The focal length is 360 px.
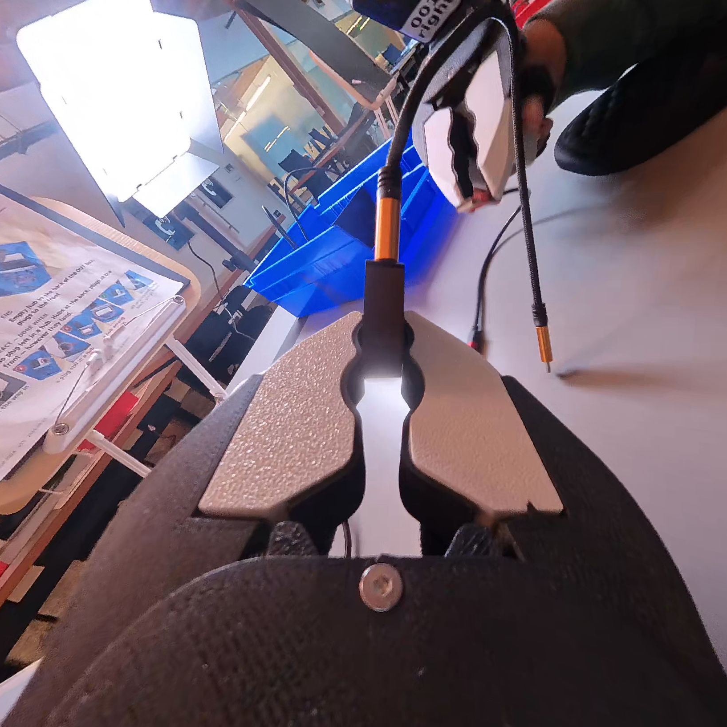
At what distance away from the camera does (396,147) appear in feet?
0.342

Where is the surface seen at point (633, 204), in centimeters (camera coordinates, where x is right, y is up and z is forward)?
(18.8, 11.1, 23.2)

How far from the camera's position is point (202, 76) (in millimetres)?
607

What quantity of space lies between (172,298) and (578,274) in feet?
1.460

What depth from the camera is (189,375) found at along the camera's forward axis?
1969mm

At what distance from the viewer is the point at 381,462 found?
10.27 inches

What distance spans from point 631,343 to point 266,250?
227.4 cm

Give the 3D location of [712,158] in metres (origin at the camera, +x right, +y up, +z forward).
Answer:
(0.222, 0.130, 0.206)

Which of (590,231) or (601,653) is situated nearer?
(601,653)

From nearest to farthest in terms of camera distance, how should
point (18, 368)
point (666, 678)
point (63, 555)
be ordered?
point (666, 678)
point (18, 368)
point (63, 555)

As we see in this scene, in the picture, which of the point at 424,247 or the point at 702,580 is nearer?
the point at 702,580

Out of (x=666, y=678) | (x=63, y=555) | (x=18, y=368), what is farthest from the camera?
(x=63, y=555)

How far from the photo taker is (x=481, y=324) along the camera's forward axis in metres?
0.271

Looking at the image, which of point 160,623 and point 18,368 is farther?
point 18,368

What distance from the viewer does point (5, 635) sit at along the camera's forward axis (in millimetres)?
1253

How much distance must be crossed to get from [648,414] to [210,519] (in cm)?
17.7

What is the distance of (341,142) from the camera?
304.7cm

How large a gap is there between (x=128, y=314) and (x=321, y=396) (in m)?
0.441

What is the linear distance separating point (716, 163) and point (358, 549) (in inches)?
12.85

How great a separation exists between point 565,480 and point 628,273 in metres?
0.197

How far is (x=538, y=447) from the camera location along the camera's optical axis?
0.075m

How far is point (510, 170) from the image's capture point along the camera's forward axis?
0.212 m

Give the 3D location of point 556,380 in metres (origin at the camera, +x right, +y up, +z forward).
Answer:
(0.109, -0.009, 0.197)
